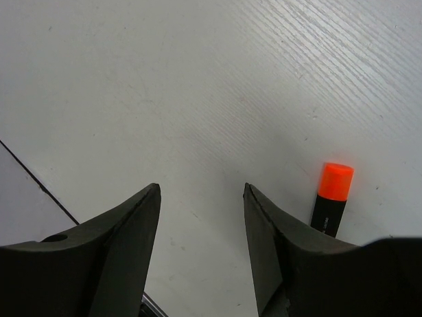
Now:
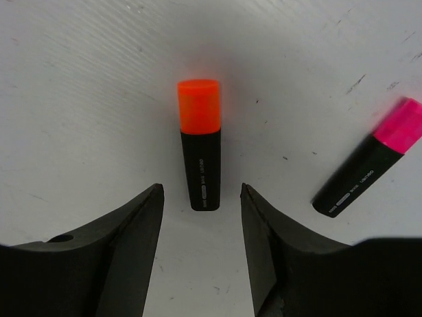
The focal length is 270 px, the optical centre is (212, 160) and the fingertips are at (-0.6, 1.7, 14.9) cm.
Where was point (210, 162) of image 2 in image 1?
[332, 222]
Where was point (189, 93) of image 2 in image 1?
[331, 170]
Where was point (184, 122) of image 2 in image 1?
[322, 188]
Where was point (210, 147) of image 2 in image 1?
[335, 211]
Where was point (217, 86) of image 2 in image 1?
[351, 172]
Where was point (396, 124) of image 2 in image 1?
out of view
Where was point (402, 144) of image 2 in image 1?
out of view
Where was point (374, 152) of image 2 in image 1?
out of view
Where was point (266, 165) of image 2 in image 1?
[373, 237]
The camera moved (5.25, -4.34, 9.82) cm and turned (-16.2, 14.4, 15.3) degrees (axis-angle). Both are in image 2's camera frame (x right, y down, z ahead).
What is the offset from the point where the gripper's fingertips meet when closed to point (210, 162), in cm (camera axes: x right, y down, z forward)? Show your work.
In image 1: (332, 222)
Lens distortion: small
Corrected for the turn = (332, 222) rotated by (16.2, -14.4, -15.3) degrees = (258, 121)
Disparity in x = 258 − 210 = 48 px
Pixels from centre = 258 − 212 = 46 px
Depth = (focal length × move right − pixels from centre × move ahead) ÷ disparity = (270 × 5.25 − 46 × 9.82) ÷ 48 = (1417.5 − 451.72) ÷ 48 = 965.78 ÷ 48 = 20.1 cm
Right of the camera = (x − centre x) × depth ÷ focal length = (210 − 212) × 20.1 ÷ 270 = -0.1 cm
Down from the camera = (y − centre y) × depth ÷ focal length = (162 − 160) × 20.1 ÷ 270 = 0.1 cm
Offset = (right, down, depth) − fingertips = (-0.1, 0.1, 20.1) − (-0.6, 1.7, 14.9) = (0.5, -1.6, 5.2) cm
Would the fingertips close on that exact spot? no
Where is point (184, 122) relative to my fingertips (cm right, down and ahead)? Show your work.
In image 1: (322, 188)
Lens distortion: small
Corrected for the turn = (322, 188) rotated by (16.2, -14.4, -15.3) degrees = (244, 92)
Disparity in x = 244 − 184 = 60 px
Pixels from centre = 244 − 212 = 32 px
Depth = (focal length × move right − pixels from centre × move ahead) ÷ disparity = (270 × 5.25 − 32 × 9.82) ÷ 60 = (1417.5 − 314.24) ÷ 60 = 1103.26 ÷ 60 = 18.4 cm
Right of the camera = (x − centre x) × depth ÷ focal length = (184 − 212) × 18.4 ÷ 270 = -1.9 cm
Down from the camera = (y − centre y) × depth ÷ focal length = (122 − 160) × 18.4 ÷ 270 = -2.6 cm
Offset = (right, down, depth) − fingertips = (-1.9, -2.6, 18.4) − (-0.6, 1.7, 14.9) = (-1.3, -4.3, 3.5) cm
Would the fingertips close on that exact spot? no
